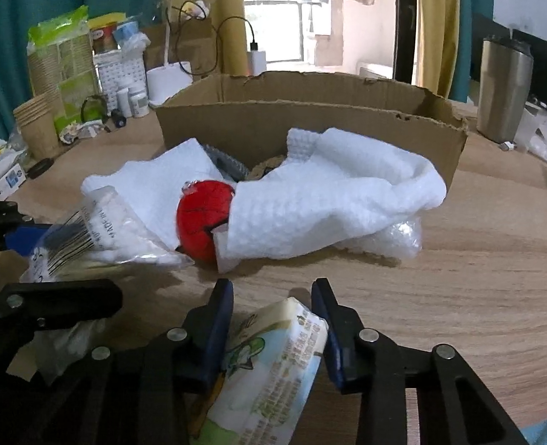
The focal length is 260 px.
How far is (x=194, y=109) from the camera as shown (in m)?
0.19

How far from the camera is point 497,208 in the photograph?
6.87 inches

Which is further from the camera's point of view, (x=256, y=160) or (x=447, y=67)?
(x=447, y=67)

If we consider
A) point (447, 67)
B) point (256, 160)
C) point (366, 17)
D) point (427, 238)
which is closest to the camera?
point (427, 238)

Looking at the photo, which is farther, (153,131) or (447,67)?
(447,67)

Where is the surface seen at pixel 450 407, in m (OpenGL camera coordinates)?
(0.045, -0.048, -0.043)

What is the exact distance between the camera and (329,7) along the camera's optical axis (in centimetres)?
178.3

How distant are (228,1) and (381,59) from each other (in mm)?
2270

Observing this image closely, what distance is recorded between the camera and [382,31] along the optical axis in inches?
73.70

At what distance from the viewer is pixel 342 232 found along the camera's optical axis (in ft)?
0.34

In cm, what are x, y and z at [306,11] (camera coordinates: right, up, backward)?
(30.4, 192.4, -181.8)

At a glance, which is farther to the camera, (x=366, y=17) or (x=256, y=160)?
(x=366, y=17)

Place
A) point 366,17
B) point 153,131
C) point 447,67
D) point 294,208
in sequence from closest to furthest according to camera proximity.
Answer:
point 294,208 < point 153,131 < point 447,67 < point 366,17

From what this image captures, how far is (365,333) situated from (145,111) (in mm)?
477

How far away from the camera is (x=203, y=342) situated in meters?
0.08

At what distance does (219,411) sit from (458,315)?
13.0cm

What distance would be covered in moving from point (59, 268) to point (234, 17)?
0.67 m

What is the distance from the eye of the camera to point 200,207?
0.14m

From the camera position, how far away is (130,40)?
35.8 cm

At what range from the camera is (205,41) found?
1.512 feet

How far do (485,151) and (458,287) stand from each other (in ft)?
0.83

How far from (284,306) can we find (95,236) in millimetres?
83

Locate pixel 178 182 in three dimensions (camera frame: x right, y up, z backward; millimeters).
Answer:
(-61, 26, -160)
